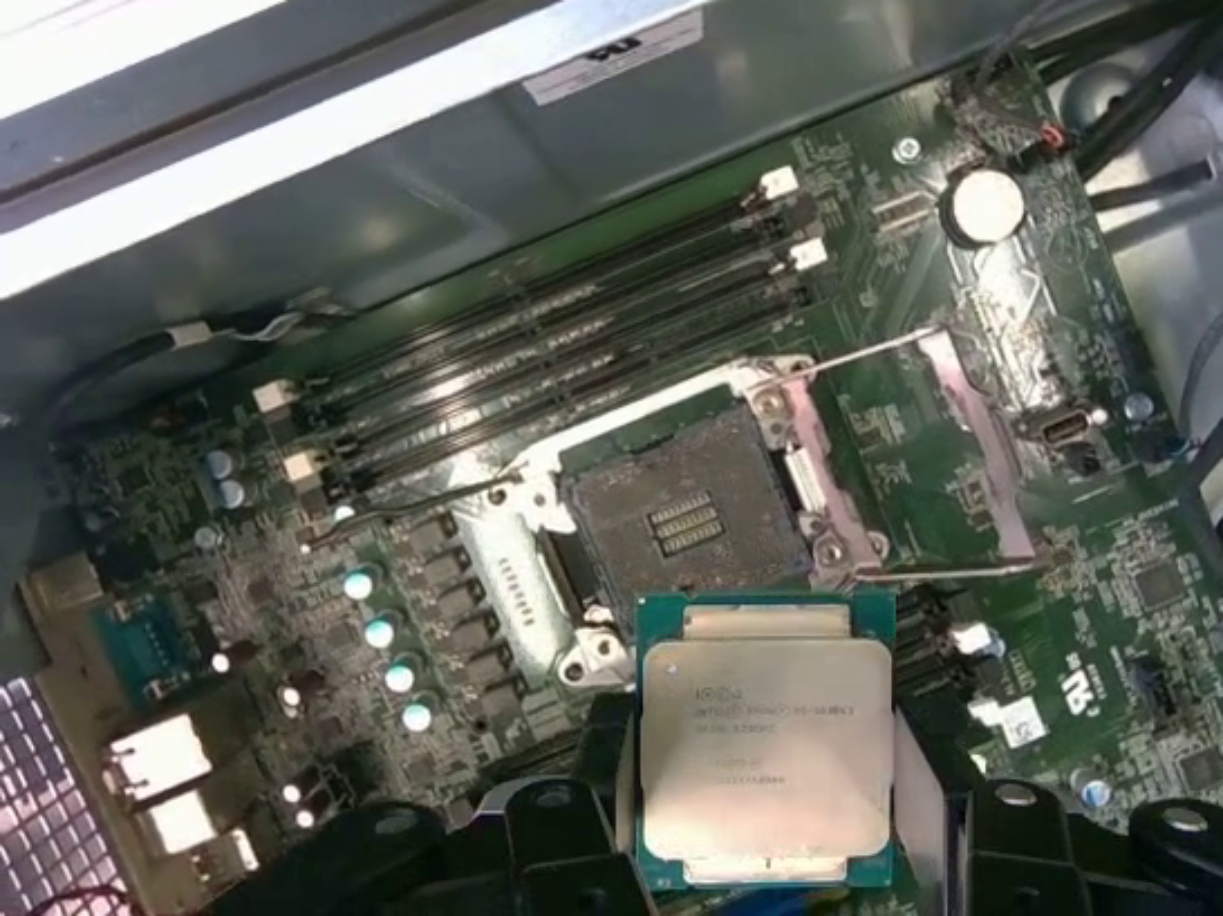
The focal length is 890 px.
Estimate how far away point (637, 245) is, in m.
0.25
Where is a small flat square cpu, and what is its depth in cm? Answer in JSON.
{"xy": [762, 733], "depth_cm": 15.1}
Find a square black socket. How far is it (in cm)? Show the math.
Location: (673, 511)
Edge pixels: (594, 563), (780, 485)
Apparent size = √((780 − 594)² + (563 − 485)²) = 202 px
Real size ≈ 5.8 cm
Depth = focal length × real size ÷ apparent size = 890 × 5.8 ÷ 202 = 25.6 cm
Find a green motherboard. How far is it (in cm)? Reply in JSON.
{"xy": [1145, 581], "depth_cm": 26.2}
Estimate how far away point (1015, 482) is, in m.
0.26
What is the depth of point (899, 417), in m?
0.26
